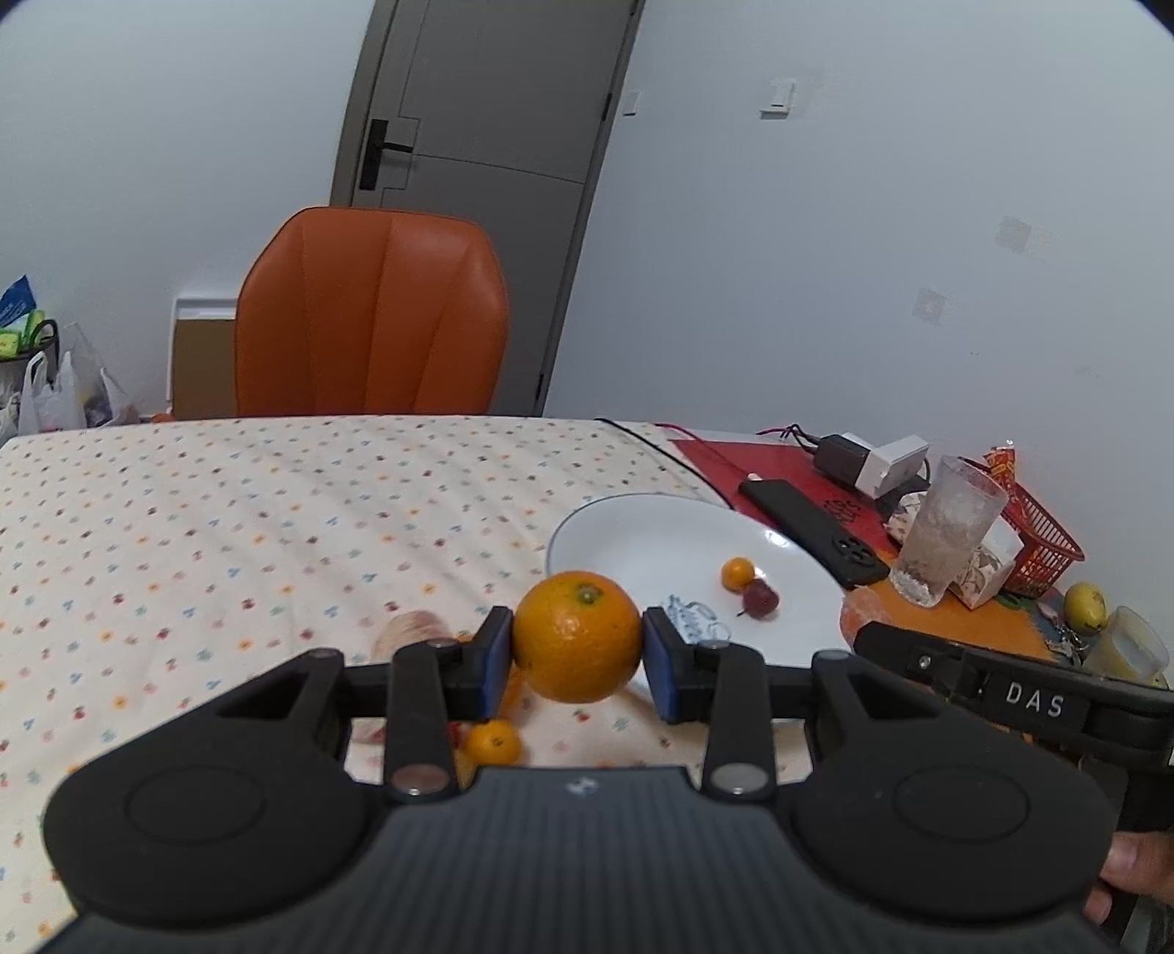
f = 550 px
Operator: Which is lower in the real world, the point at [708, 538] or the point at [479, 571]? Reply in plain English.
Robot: Of the point at [708, 538] and the point at [479, 571], the point at [479, 571] is lower.
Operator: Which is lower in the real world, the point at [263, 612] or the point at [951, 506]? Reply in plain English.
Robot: Of the point at [263, 612] and the point at [951, 506], the point at [263, 612] is lower.
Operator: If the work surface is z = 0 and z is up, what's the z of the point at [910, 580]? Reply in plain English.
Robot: Relative to the work surface, the height of the point at [910, 580] is 1.7 cm.
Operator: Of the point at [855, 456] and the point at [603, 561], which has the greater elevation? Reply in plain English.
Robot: Of the point at [855, 456] and the point at [603, 561], the point at [855, 456] is higher.
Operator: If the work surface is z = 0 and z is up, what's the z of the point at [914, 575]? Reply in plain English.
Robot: The point at [914, 575] is 2.4 cm above the work surface.
